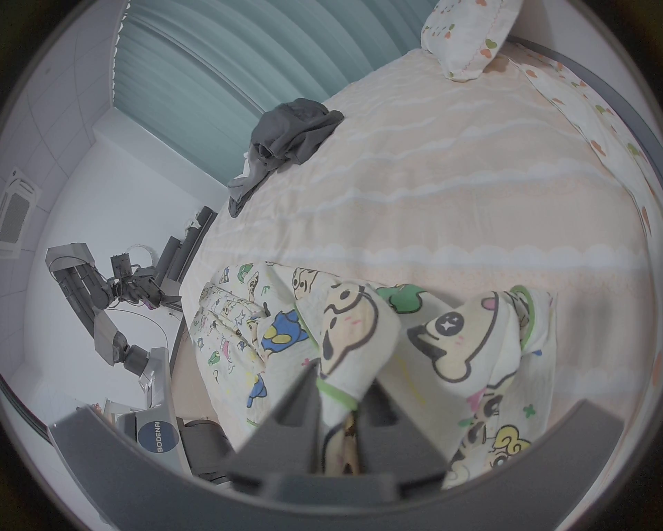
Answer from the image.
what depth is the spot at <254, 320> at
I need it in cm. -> 19.4 cm from the camera.
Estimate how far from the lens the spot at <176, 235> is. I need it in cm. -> Its depth is about 211.0 cm.
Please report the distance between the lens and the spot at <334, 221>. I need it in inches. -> Estimated at 8.2 in.
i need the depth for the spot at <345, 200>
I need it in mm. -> Estimated at 214 mm.
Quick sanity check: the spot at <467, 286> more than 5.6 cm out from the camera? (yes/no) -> Yes
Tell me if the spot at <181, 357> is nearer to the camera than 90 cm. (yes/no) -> No
